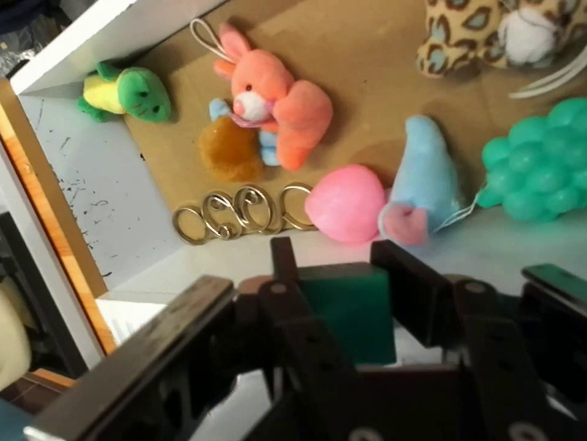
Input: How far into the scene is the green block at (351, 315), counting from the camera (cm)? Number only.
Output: 13.7
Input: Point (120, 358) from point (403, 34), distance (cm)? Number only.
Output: 18.1
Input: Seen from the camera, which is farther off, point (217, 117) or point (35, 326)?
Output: point (35, 326)
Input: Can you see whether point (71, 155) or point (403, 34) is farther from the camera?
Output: point (71, 155)
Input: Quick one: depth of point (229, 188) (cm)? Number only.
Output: 31.7
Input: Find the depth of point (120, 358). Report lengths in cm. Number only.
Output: 9.4
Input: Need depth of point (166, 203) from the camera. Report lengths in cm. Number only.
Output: 35.7
